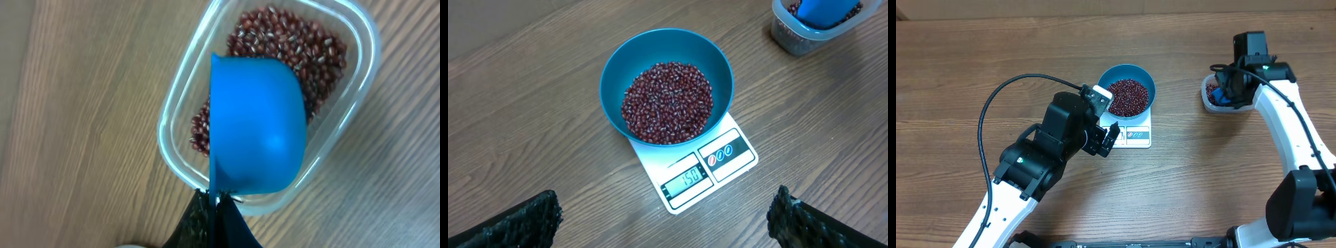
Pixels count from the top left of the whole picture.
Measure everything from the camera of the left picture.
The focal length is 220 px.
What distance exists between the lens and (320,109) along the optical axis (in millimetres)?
165

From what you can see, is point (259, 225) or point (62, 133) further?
point (62, 133)

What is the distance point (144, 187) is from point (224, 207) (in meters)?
0.23

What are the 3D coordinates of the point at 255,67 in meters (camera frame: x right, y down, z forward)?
(0.018, -0.028, 0.110)

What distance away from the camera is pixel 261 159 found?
0.322ft

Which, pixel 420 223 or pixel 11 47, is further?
pixel 11 47

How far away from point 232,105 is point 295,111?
0.098 ft

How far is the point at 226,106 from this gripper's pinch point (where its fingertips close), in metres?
0.04

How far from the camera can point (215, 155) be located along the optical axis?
3.79 inches

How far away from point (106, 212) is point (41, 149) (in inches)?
5.67

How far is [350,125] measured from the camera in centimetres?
19.9

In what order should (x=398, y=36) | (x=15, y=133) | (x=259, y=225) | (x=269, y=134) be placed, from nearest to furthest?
1. (x=269, y=134)
2. (x=398, y=36)
3. (x=259, y=225)
4. (x=15, y=133)

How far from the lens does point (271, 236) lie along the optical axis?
23.6cm

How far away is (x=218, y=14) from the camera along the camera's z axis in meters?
0.15

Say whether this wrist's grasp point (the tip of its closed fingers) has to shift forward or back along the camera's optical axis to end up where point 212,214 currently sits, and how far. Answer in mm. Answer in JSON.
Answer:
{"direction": "back", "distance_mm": 22}

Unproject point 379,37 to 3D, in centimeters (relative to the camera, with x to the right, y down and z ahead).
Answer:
(13.4, -7.1, 18.4)

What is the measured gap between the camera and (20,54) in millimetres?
319

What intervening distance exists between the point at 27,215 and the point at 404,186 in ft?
1.70

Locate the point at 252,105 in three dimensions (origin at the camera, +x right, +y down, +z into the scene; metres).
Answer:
(0.015, -0.008, 0.099)

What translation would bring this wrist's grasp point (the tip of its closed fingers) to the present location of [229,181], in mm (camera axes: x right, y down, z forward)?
(6, -8, 7)

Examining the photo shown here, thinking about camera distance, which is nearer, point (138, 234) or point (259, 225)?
point (259, 225)

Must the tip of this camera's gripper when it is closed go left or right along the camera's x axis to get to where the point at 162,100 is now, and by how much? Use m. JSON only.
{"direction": "left", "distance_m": 0.065}

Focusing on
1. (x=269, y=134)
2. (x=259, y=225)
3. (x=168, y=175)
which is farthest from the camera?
(x=168, y=175)

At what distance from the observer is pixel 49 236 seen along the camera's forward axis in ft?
1.17

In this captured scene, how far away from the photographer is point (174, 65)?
247 millimetres

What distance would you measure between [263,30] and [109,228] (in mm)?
320

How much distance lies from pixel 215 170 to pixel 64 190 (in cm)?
33.9
